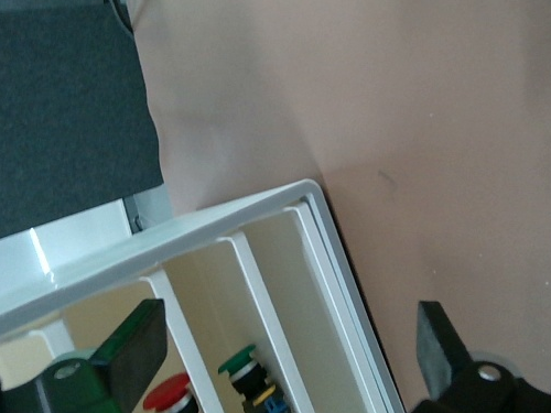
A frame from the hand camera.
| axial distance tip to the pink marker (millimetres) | Can't see any pink marker. |
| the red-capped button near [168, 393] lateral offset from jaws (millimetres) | 103 left |
